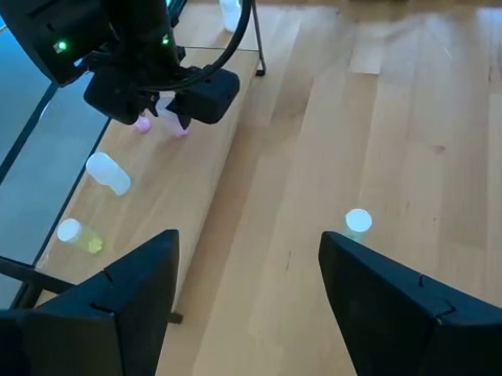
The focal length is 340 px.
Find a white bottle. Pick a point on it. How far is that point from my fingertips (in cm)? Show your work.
Where the fingertips would meet: pixel (251, 250), depth ≈ 11.0 cm
White bottle: pixel (104, 168), depth ≈ 41.0 cm
Ahead = object depth − fingertip depth = 41.0 − 11.0 = 30.0 cm
Right of the fingertips ≈ -15.0 cm
Down from the fingertips ≈ -4.6 cm
Distance = √(ahead² + right² + down²) = √(30.0² + (-15.0)² + (-4.6)²) = 33.9 cm
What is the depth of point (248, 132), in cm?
51.2
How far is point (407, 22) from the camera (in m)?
0.540
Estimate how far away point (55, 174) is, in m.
1.683
